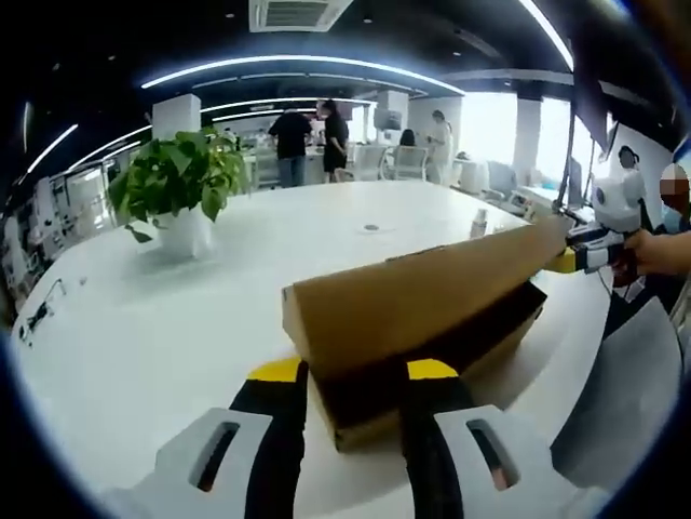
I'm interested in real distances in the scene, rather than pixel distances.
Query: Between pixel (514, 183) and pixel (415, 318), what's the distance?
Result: 3.44 metres
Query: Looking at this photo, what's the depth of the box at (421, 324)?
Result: 0.10 metres
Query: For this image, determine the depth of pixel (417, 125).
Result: 5.54 metres
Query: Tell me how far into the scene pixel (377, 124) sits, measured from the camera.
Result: 3.28 metres
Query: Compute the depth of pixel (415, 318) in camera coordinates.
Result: 0.10 metres
